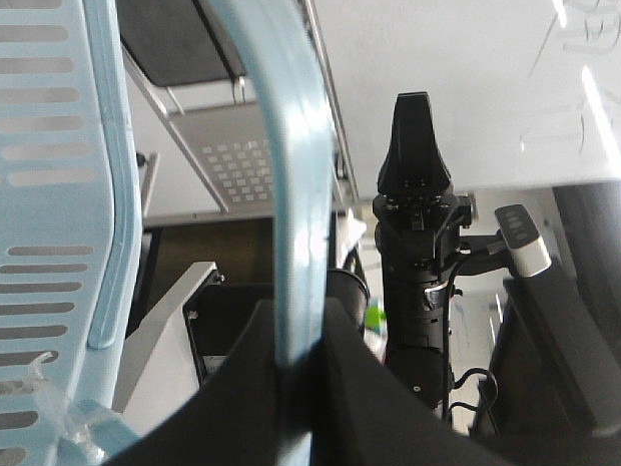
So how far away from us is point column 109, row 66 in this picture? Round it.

It's about 26 cm away.

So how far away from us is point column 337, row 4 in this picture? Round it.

It's about 79 cm away.

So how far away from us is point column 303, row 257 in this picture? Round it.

It's about 8 cm away.

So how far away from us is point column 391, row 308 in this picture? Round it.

It's about 42 cm away.

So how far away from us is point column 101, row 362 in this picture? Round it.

It's about 25 cm away.

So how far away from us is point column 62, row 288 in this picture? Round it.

It's about 27 cm away.

